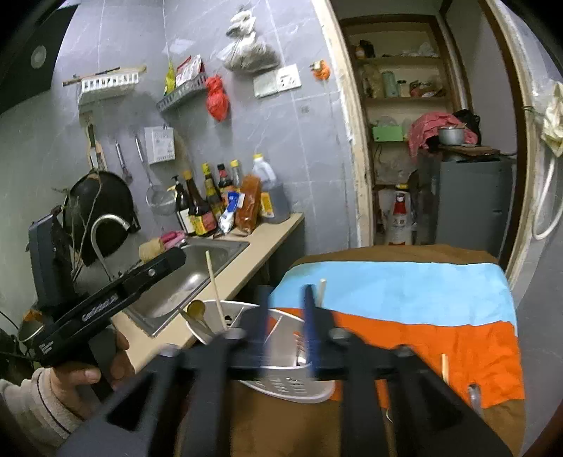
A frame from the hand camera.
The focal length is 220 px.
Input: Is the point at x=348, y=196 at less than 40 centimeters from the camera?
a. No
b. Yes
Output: a
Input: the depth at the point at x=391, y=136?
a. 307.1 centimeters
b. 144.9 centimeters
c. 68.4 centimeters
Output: b
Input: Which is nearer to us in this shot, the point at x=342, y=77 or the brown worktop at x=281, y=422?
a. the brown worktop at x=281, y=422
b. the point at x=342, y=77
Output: a
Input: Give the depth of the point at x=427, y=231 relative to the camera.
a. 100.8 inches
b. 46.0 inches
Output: b
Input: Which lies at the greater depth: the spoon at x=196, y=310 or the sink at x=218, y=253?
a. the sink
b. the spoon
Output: a
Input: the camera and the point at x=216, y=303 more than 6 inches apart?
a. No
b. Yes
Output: b
